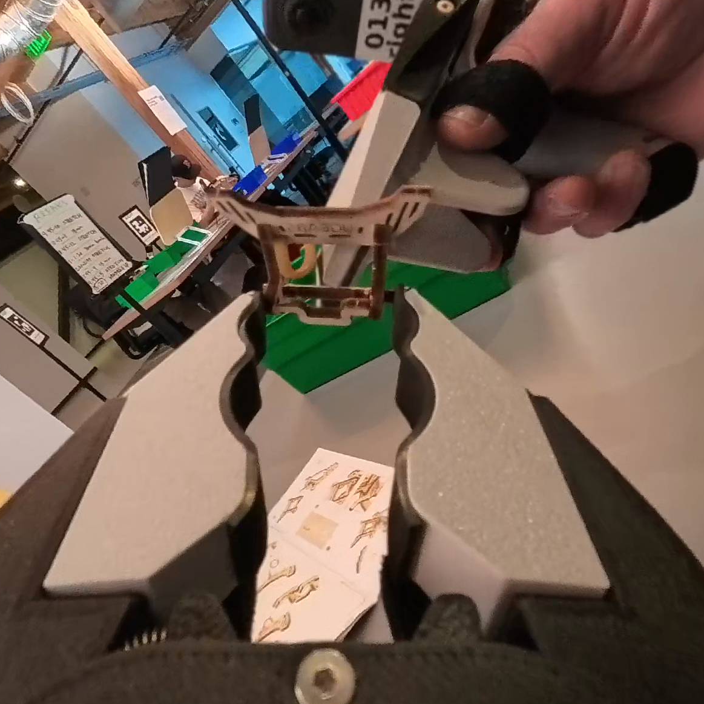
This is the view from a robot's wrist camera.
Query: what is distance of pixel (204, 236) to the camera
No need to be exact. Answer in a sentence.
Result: From where the picture was taken, pixel (204, 236) is about 2.90 metres away.
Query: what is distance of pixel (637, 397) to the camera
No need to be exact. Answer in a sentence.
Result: From where the picture was taken, pixel (637, 397) is about 0.29 metres away.
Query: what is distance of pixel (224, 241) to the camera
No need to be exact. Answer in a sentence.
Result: From where the picture was taken, pixel (224, 241) is about 2.91 metres away.
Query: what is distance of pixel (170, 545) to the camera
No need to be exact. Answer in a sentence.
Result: From where the picture was taken, pixel (170, 545) is about 0.07 metres away.
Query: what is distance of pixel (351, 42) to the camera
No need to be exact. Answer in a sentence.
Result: From where the picture was taken, pixel (351, 42) is about 0.23 metres away.
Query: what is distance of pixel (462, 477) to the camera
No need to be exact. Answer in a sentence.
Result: From where the picture was taken, pixel (462, 477) is about 0.08 metres away.
